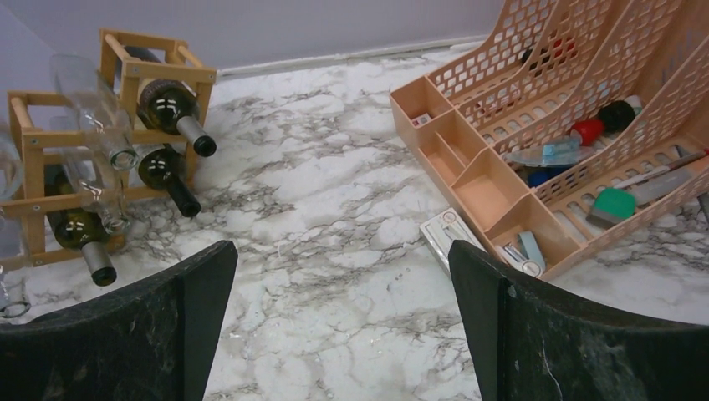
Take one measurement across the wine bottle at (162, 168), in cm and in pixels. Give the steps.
Physical size ~ 11.2 cm
Edge pixels: (139, 149), (193, 194)
Apparent size = sqrt((193 - 139)**2 + (194 - 149)**2) = 70 px
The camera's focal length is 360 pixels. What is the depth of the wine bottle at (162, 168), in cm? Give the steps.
Distance = focal length * physical size / apparent size = 360 * 11.2 / 70 = 57.6 cm
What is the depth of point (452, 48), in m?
0.688
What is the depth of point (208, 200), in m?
0.642
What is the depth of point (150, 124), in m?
0.531
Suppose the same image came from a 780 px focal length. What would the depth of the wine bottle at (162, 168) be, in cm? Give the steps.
Distance = focal length * physical size / apparent size = 780 * 11.2 / 70 = 124.8 cm
